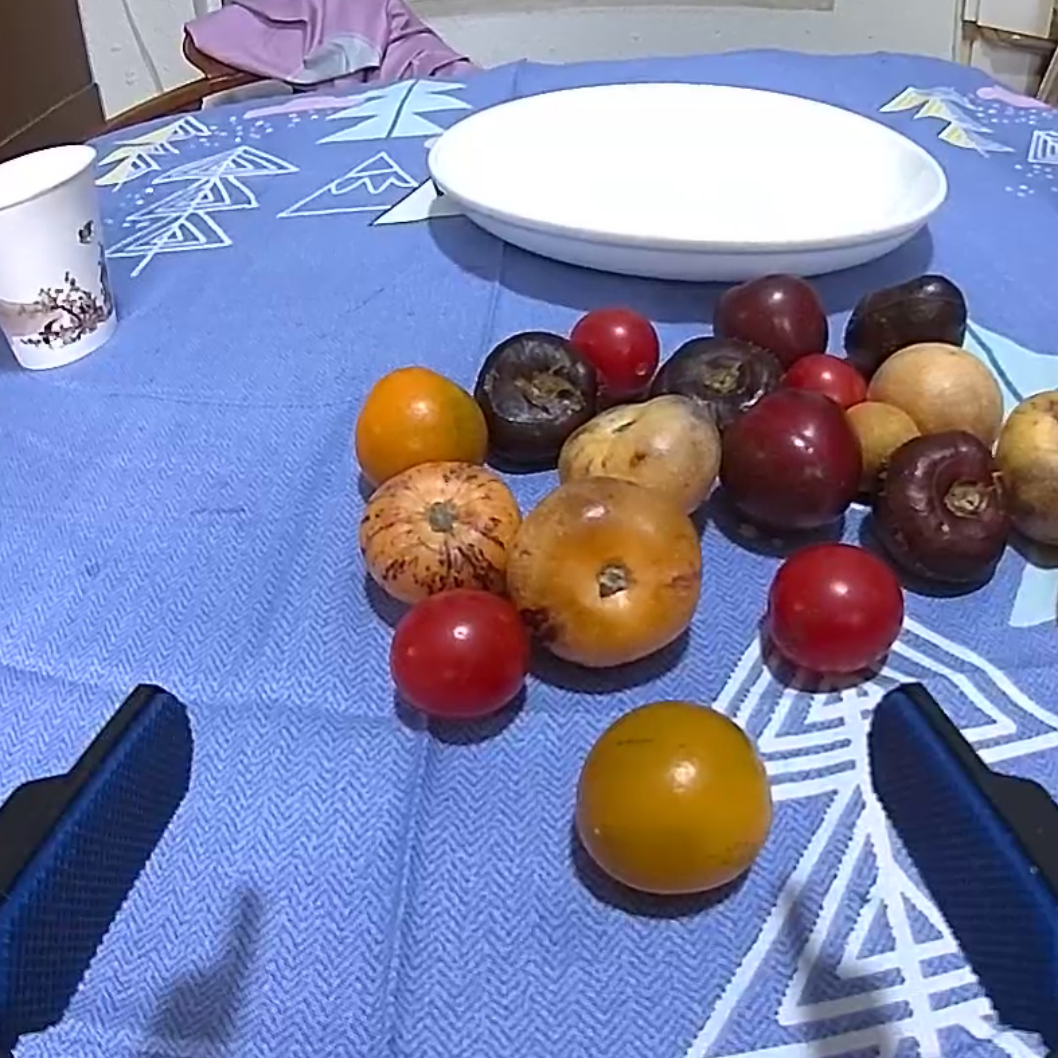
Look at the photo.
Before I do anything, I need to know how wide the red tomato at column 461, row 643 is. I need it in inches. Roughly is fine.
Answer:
1 inch.
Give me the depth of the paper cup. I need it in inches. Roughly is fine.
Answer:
11 inches.
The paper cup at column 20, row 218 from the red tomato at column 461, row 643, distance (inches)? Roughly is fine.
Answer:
10 inches.
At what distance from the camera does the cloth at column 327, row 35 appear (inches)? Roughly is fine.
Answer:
42 inches.
